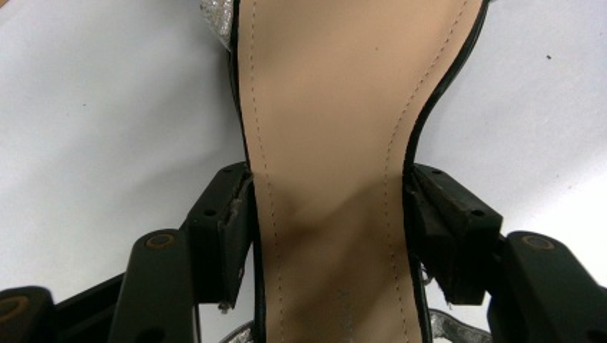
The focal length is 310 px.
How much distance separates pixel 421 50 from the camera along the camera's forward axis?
0.084 meters

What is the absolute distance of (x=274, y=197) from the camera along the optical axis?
0.089 meters

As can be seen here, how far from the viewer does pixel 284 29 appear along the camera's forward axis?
3.34 inches

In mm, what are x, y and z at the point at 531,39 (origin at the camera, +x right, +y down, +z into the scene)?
(87, -50, 117)

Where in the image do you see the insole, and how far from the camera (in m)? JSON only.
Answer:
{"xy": [337, 107], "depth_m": 0.086}

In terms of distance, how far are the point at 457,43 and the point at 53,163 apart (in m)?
0.148

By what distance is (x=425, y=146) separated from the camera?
123 millimetres

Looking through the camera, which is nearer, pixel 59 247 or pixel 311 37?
pixel 311 37

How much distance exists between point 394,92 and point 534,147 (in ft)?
0.262

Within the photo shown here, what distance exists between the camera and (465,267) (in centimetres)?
7.1

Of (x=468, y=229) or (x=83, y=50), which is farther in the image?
(x=83, y=50)

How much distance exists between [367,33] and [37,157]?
0.428 feet

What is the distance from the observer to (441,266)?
0.075 m

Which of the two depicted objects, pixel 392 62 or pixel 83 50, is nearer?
pixel 392 62

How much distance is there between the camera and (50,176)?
0.122 meters

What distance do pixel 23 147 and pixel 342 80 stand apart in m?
0.125

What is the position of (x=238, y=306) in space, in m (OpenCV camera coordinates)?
(-0.026, 0.053, 0.122)

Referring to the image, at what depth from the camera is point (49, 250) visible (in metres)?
0.127
